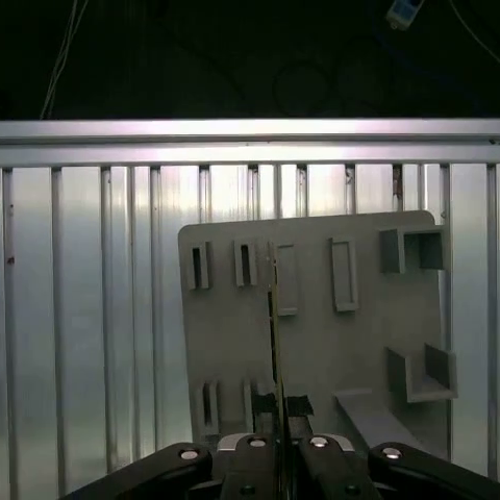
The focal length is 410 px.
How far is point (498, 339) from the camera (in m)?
0.343
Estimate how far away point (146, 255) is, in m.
0.335
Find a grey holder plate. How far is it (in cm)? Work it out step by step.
Position in the image: (360, 302)
Endpoints: (186, 347), (440, 332)
Apparent size = sqrt((440 - 186)^2 + (347 - 332)^2) = 254 px
Actual size ≈ 20.5 cm
Distance from the camera = focal length * actual size / apparent size = 410 * 20.5 / 254 = 33.1 cm
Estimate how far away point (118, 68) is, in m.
1.146
